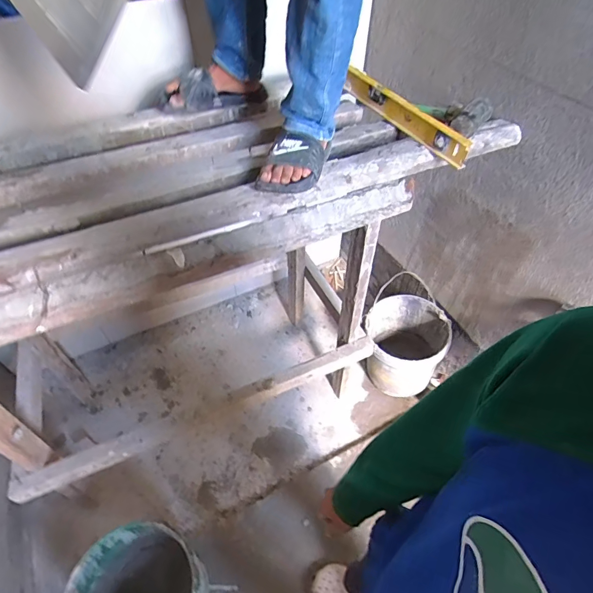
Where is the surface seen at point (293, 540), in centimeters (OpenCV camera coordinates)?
(-0.9, 80.5, 128.2)

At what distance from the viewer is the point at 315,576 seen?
1.188m

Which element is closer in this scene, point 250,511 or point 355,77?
point 355,77

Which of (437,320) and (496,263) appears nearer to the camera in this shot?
(496,263)

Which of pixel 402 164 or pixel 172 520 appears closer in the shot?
pixel 402 164

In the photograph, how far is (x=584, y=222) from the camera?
0.936m

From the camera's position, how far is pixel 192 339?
180.3 cm

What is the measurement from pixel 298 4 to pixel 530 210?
80.4 centimetres

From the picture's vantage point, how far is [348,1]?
0.597 meters

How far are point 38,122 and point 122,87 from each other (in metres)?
0.236

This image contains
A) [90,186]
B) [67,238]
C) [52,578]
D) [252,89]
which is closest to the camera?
[67,238]

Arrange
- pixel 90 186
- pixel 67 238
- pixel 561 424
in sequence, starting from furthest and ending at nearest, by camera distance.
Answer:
pixel 90 186
pixel 67 238
pixel 561 424

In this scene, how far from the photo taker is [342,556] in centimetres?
123.3

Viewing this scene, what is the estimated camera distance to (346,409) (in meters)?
1.611

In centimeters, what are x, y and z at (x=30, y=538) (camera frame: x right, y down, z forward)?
(-85.7, 78.0, 125.3)

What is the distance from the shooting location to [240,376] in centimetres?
169.7

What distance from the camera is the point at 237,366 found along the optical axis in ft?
5.655

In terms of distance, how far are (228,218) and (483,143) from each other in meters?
0.657

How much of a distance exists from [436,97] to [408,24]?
10.05 inches

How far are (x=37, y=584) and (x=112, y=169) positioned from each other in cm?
128.4

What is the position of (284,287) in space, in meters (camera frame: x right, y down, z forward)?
(-0.059, -0.044, 1.993)

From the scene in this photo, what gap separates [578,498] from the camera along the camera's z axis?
20.0 centimetres

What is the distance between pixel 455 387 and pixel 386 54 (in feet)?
4.015
